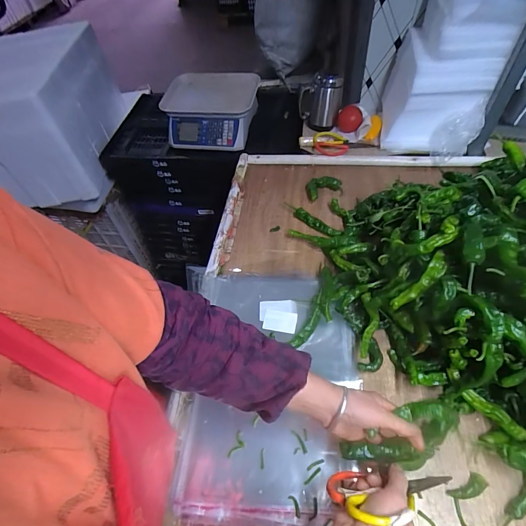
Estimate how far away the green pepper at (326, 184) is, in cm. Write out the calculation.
Opposite edges: (306, 195), (341, 181)
True size: about 9.3 cm
Size in pixels = sqrt((341 - 306)^2 + (195 - 181)^2) = 38 px
Focal length: about 330 px
Distance from the camera = focal length * true size / size in pixels = 330 * 9.3 / 38 = 80.8 cm
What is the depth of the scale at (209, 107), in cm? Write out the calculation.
Opposite edges: (158, 106), (257, 106)
True size: about 30.9 cm
Size in pixels = 257 - 158 = 99 px
Distance from the camera = focal length * true size / size in pixels = 330 * 30.9 / 99 = 103.0 cm
